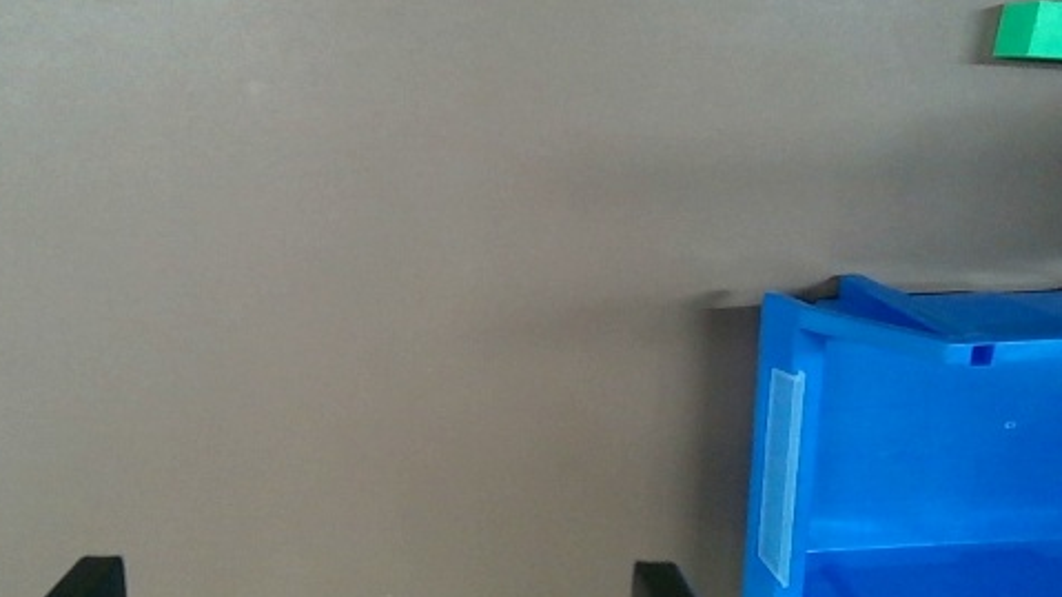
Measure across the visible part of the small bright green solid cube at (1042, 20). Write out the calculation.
Actual size ≈ 3.6 cm
Edges: (1041, 58), (1044, 0)
Size in the image = √((1044 - 1041)² + (58 - 0)²) = 58 px
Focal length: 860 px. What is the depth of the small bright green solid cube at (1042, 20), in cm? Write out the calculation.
Depth = focal length · actual size / size in the image = 860 · 3.6 / 58 = 53.4 cm
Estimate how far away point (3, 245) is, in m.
0.599
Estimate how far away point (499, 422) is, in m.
0.638
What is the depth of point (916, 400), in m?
0.638
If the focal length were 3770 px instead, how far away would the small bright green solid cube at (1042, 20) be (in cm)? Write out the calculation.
Depth = focal length · actual size / size in the image = 3770 · 3.6 / 58 = 234.0 cm
